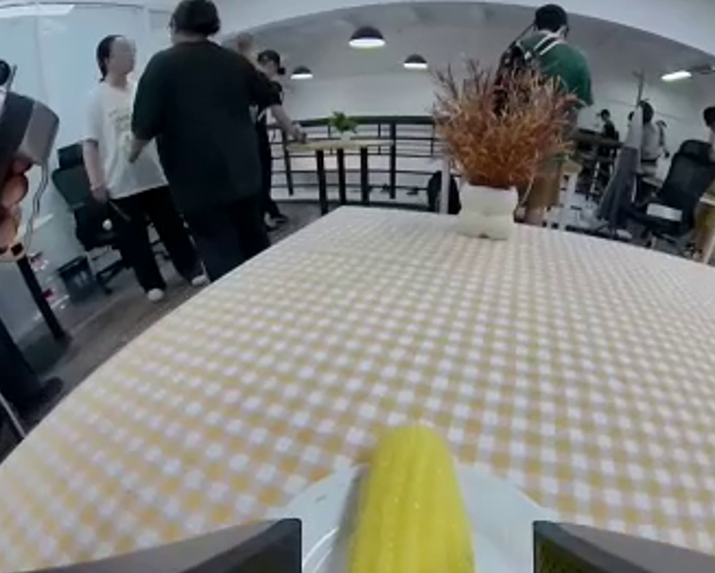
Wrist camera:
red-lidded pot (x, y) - Not in the image
white pot pixel - (488, 202)
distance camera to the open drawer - Not found
